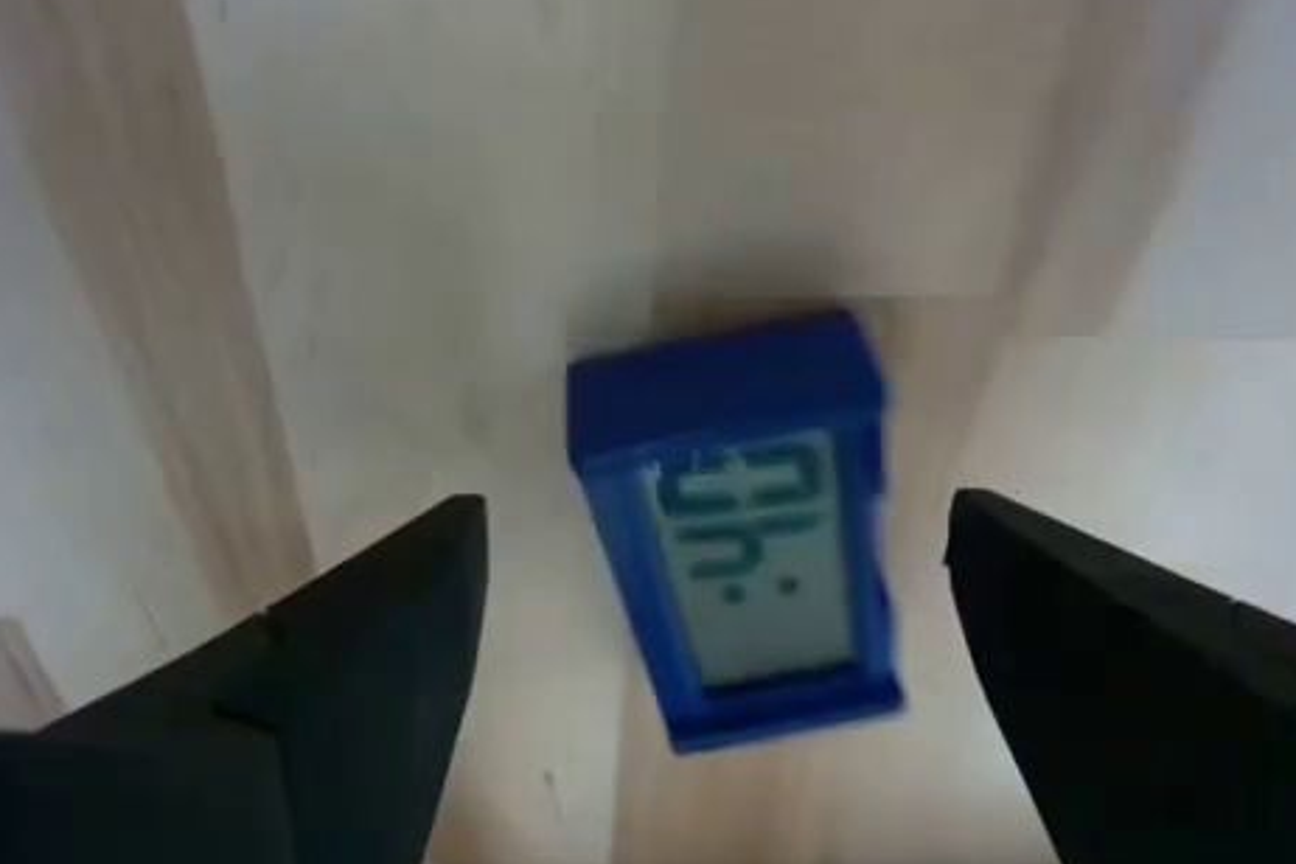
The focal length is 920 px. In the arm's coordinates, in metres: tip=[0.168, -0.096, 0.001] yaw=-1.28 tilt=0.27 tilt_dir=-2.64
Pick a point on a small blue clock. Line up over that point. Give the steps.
Small blue clock: pixel (747, 562)
Where the gripper would land: (739, 535)
Offset right in the picture ≈ 0.001 m
Offset up in the picture ≈ -0.006 m
Picture right, in the arm's axes = (cos(yaw), sin(yaw)) = (cos(-1.28), sin(-1.28)) = (0.287, -0.958)
Picture up, in the arm's axes = (-sin(yaw), cos(yaw)) = (0.958, 0.287)
Move = offset right × picture right + offset up × picture up = 0.001 × (0.287, -0.958) + (-0.006) × (0.958, 0.287) = (-0.005, -0.003) m
Goal = tip + move = (0.168, -0.096) + (-0.005, -0.003) = (0.163, -0.099) m
Distance to move = √((-0.005)² + (-0.003)²) = 0.006 m
Lined up to begin with (within 0.02 m)? 0.006 < 0.02, so yes
